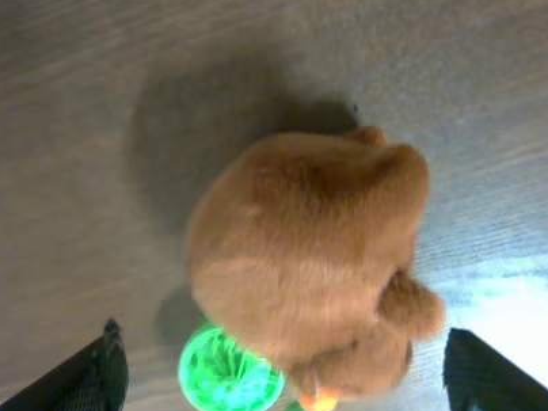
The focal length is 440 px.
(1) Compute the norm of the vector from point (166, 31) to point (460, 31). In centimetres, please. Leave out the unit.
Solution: 13.8
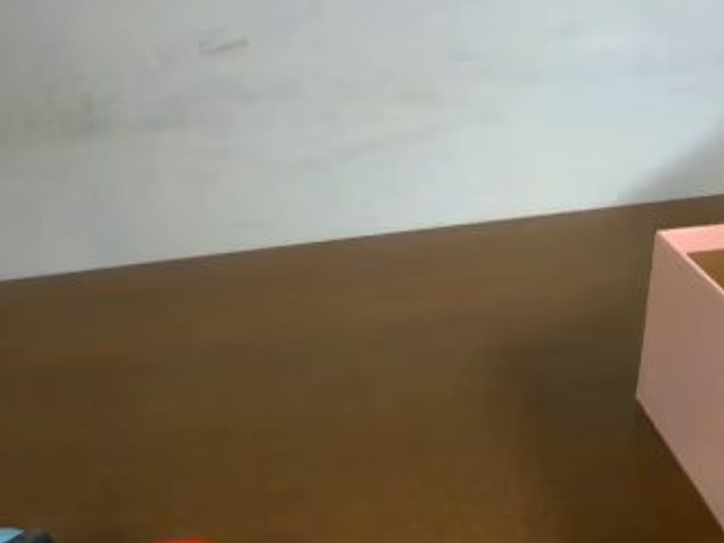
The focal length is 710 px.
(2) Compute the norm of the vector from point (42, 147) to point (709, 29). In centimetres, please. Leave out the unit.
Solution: 55.7
